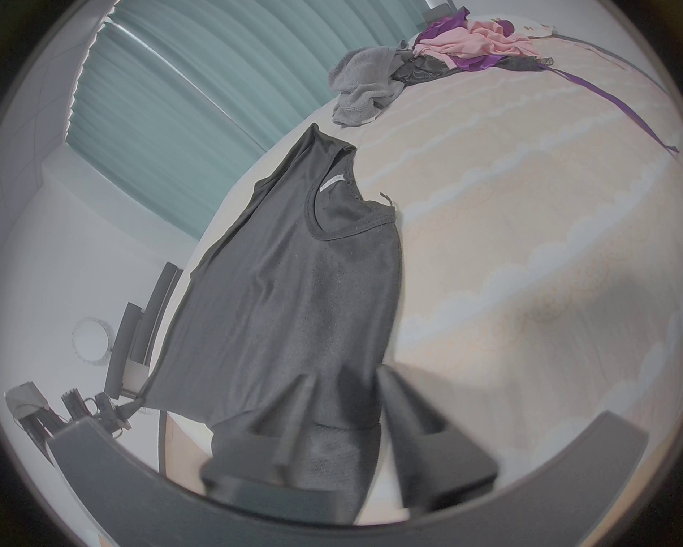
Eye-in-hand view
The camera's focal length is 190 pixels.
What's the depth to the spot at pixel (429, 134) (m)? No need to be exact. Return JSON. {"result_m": 0.16}
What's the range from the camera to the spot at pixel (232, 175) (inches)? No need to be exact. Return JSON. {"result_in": 61}
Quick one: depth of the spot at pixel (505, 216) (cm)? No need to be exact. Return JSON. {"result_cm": 9}
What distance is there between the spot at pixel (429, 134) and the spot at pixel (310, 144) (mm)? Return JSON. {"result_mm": 236}
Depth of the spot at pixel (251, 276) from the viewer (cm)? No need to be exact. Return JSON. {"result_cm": 22}
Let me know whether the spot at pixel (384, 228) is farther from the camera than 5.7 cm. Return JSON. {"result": true}
